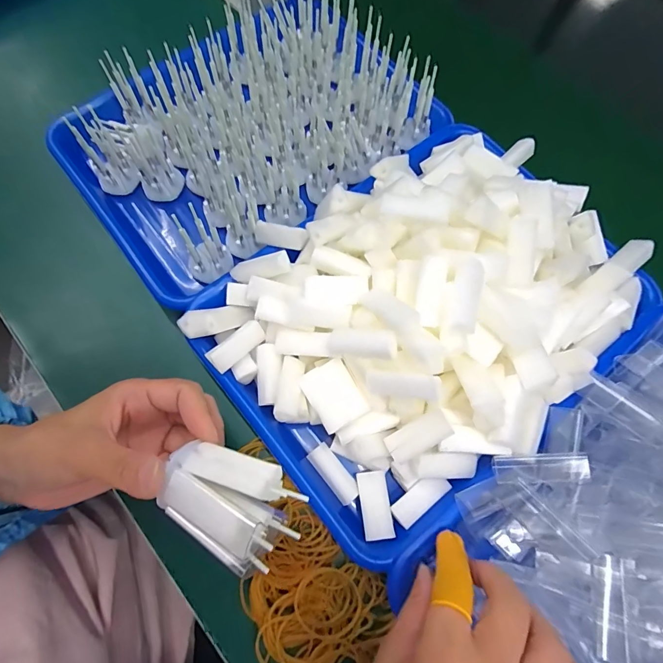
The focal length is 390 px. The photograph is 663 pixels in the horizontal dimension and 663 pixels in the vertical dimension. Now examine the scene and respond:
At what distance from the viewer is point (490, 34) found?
1.319m

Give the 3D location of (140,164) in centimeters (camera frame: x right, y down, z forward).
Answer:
(-17.8, -15.3, 35.5)

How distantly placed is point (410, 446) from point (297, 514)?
99 mm

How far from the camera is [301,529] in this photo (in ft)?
0.922

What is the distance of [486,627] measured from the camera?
195 millimetres

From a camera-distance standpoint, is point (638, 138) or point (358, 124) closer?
point (358, 124)

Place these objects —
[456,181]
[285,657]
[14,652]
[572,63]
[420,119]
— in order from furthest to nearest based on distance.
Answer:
[572,63]
[420,119]
[456,181]
[285,657]
[14,652]

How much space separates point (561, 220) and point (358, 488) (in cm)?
25.2

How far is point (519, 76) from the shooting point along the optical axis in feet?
4.243

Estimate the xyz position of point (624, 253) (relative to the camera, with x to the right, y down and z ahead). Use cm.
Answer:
(24.1, -6.3, 34.4)

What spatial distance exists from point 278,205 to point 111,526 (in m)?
0.327

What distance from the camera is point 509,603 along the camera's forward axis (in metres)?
0.204

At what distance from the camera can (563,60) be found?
4.041 ft

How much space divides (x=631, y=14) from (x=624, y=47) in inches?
2.97

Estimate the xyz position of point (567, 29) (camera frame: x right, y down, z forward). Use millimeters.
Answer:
(655, -843, 1177)

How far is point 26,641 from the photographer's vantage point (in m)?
0.199

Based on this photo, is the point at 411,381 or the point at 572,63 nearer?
the point at 411,381

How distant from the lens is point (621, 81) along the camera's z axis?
1207 mm

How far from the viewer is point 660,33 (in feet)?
3.618

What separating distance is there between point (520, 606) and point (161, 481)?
0.196m

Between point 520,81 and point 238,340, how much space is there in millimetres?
1436

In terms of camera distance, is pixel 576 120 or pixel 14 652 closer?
pixel 14 652

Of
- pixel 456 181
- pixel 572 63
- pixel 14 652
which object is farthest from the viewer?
pixel 572 63
